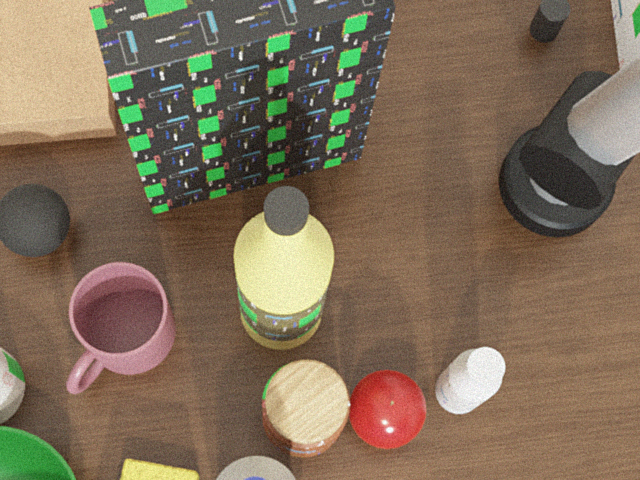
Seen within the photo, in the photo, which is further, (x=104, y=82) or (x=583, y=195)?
(x=104, y=82)

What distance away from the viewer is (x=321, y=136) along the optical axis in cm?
94.5

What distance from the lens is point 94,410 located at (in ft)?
3.126

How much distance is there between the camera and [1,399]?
88.9 cm

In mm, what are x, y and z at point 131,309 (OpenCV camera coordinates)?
(-173, 64, 977)

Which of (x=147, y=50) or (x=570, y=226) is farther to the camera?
(x=570, y=226)

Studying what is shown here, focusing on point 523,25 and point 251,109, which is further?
point 523,25

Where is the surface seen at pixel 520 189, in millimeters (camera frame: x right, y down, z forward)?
(188, -47, 995)

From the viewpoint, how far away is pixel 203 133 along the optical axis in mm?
860

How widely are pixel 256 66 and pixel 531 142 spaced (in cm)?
26.2

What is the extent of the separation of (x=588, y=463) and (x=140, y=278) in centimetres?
43.6

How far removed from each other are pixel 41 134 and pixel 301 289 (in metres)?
0.357

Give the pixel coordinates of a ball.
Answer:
(33, 220)

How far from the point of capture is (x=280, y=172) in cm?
100.3

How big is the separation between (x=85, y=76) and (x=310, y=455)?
40.5cm

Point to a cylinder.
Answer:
(549,20)

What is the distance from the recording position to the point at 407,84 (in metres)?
1.059

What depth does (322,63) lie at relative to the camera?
0.801 m

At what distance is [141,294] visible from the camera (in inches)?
38.63
